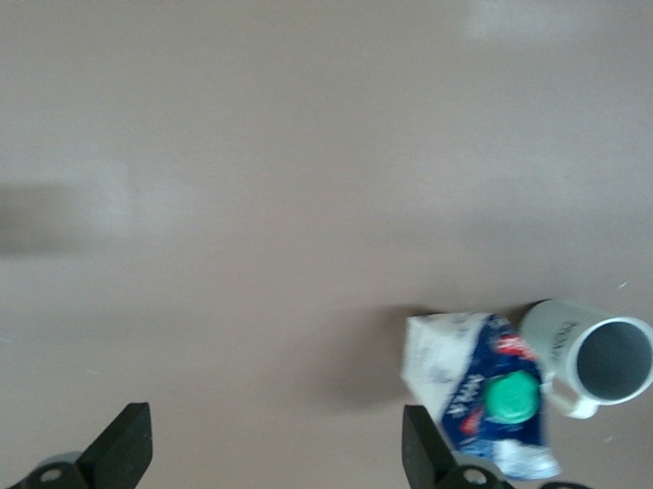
[request] quick check: the cup at pixel column 598, row 351 left or right of the tool tip
Answer in a sentence.
[reply] Aligning the TCP with the cup at pixel column 598, row 351 requires a shift to the right.
[request] How far in the gripper's pointing direction does the cup at pixel column 598, row 351 lie beyond the fingertips? (Unit: metres) Answer in a sentence.
[reply] Along the tool axis, the cup at pixel column 598, row 351 sits beyond the tool tip by 0.285m.
